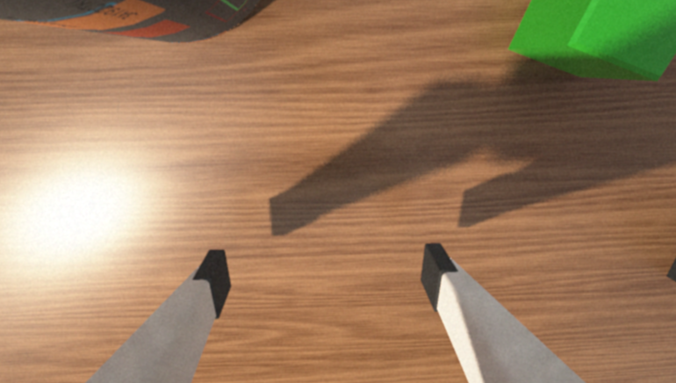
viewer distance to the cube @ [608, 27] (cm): 9.4
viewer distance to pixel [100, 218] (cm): 14.0
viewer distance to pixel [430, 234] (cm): 15.5
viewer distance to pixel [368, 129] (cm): 13.3
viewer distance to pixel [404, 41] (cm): 12.2
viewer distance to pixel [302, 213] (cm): 14.6
